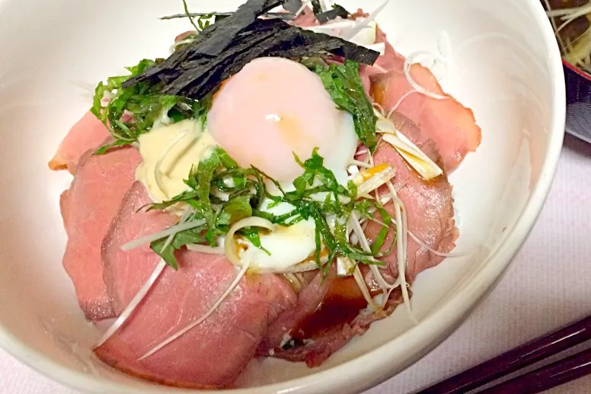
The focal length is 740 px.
Can you tell whether the onsen tamago egg seen at 281,120 is broader than 20mm?
Options: No | Yes
Answer: Yes
Could you estimate how far the onsen tamago egg seen at 281,120 is from the camera?
Options: 564mm | 365mm | 237mm | 870mm
Answer: 237mm
